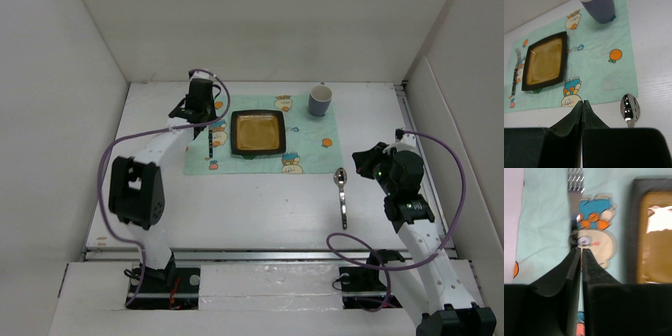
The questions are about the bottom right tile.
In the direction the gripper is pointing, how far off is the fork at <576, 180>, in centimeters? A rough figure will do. Roughly 18 centimeters.
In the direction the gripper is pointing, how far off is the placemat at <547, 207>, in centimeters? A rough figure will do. Roughly 14 centimeters.
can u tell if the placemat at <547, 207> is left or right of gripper Left.
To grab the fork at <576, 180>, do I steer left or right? Left.
